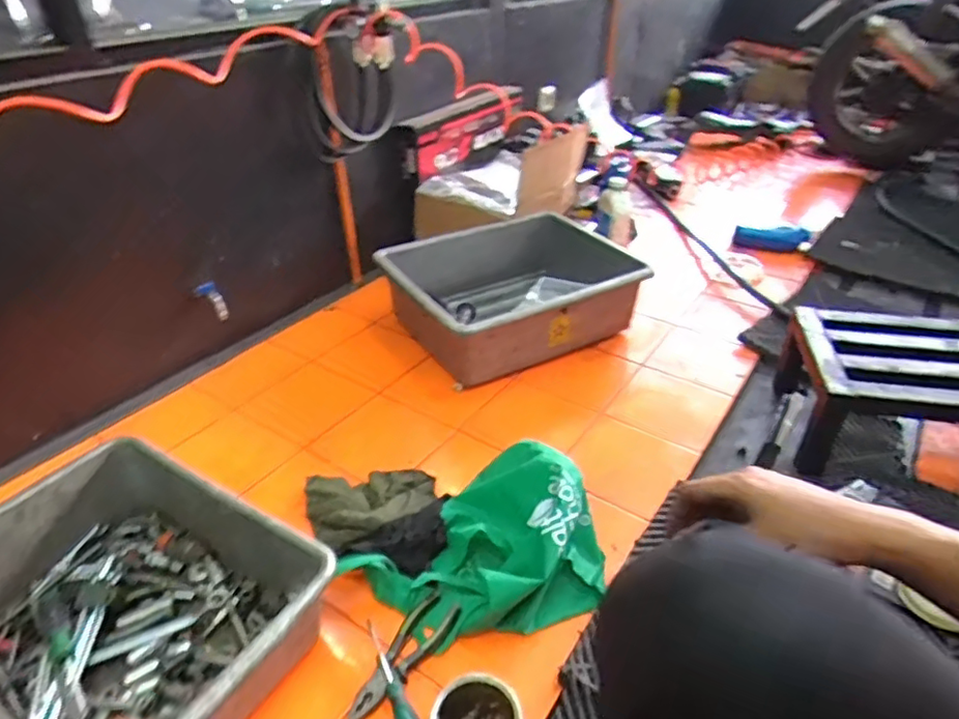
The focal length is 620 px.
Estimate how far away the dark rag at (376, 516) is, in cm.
99.7
